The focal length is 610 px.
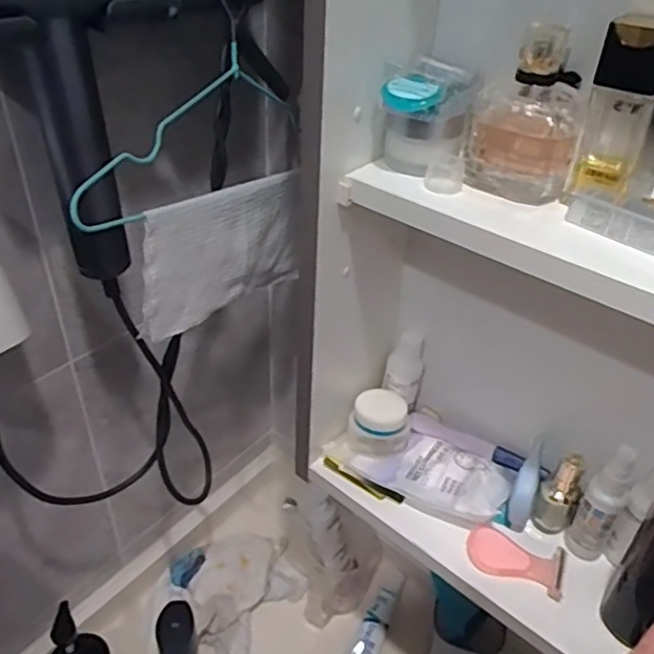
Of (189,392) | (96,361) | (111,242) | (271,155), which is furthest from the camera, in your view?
(189,392)

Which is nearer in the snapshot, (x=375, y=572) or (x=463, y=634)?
(x=463, y=634)

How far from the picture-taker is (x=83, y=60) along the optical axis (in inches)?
14.81

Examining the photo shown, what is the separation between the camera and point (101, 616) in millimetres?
740

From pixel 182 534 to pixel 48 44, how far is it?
24.85 inches

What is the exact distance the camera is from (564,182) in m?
0.39

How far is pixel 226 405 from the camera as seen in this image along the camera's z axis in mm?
801

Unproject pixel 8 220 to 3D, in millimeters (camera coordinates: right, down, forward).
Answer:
(-238, -80, 446)

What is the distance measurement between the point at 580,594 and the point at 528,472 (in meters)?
0.10

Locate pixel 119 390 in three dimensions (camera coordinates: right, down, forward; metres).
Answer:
(-0.212, 0.064, 0.623)

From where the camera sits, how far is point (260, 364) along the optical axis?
0.81 metres

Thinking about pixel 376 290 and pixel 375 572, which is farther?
pixel 375 572

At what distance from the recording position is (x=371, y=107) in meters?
0.41

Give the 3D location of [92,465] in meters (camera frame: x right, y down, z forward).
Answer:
(-0.240, 0.140, 0.628)

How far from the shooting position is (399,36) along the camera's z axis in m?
0.40

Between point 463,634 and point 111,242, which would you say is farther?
point 463,634

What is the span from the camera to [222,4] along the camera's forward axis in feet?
1.34

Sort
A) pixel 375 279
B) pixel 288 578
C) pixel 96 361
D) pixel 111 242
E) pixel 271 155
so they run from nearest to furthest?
pixel 111 242 → pixel 375 279 → pixel 96 361 → pixel 271 155 → pixel 288 578

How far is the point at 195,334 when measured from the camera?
66.7 cm

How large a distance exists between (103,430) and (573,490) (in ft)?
1.47

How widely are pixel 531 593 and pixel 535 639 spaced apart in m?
0.03

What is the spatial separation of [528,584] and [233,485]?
47.0 centimetres

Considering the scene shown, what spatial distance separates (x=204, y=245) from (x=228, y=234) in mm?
26
